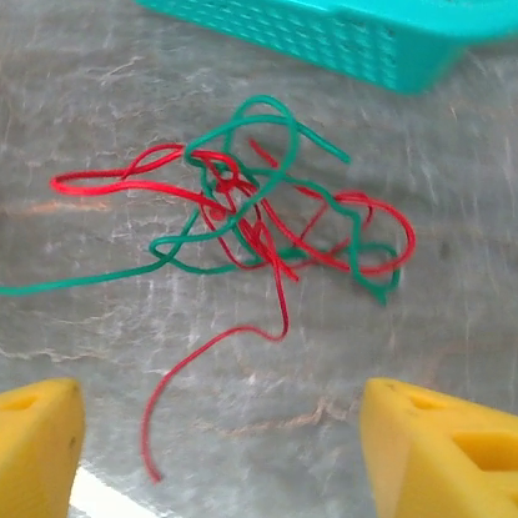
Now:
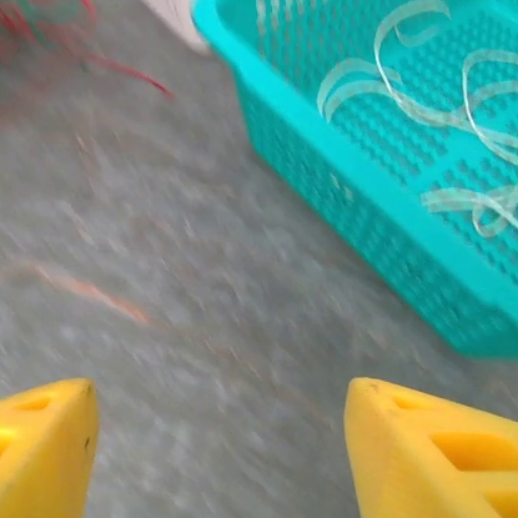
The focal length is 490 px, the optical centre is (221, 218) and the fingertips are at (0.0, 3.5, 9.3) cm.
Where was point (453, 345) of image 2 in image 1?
[394, 88]
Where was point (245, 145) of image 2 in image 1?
[136, 7]
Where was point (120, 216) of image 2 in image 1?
[53, 131]
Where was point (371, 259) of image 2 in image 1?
[283, 47]
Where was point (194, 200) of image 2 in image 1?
[110, 83]
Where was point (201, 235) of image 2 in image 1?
[128, 110]
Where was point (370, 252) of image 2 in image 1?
[275, 41]
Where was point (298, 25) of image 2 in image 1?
out of view
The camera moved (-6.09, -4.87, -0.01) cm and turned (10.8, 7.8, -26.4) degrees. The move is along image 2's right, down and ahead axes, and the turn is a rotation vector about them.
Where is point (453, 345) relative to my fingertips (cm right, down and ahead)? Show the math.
Same point in image 1: (394, 88)
Lens distortion: small
Corrected for the turn = (394, 88) rotated by (-10.8, -7.8, 26.4) degrees = (338, 253)
Disparity in x = 338 − 453 = -115 px
Pixels from centre = 338 − 221 = 117 px
Depth = (focal length × move right − pixels from centre × move ahead) / disparity = (490 × (-6.09) − 117 × (-0.01)) / (-115) = (-2984.1 − (-1.17)) / (-115) = -2982.93 / (-115) = 25.9 cm
Right of the camera ≈ 12.4 cm
Down from the camera ≈ 6.8 cm
Offset = (right, down, depth) − fingertips = (12.4, 6.8, 25.9) − (0.0, 3.5, 9.3) = (12.4, 3.3, 16.6) cm
Would the fingertips close on that exact spot? no
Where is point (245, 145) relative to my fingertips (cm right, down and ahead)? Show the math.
Same point in image 1: (136, 7)
Lens distortion: small
Corrected for the turn = (136, 7) rotated by (-10.8, -7.8, 26.4) degrees = (155, 74)
Disparity in x = 155 − 245 = -90 px
Pixels from centre = 155 − 221 = -66 px
Depth = (focal length × move right − pixels from centre × move ahead) / disparity = (490 × (-6.09) − (-66) × (-0.01)) / (-90) = (-2984.1 − 0.66) / (-90) = -2984.76 / (-90) = 33.2 cm
Right of the camera = (x − centre x) × depth / focal length = (245 − 221) × 33.2 / 490 = 1.6 cm
Down from the camera = (y − centre y) × depth / focal length = (145 − 218) × 33.2 / 490 = -4.9 cm
Offset = (right, down, depth) − fingertips = (1.6, -4.9, 33.2) − (0.0, 3.5, 9.3) = (1.6, -8.4, 23.9) cm
Would the fingertips close on that exact spot? no
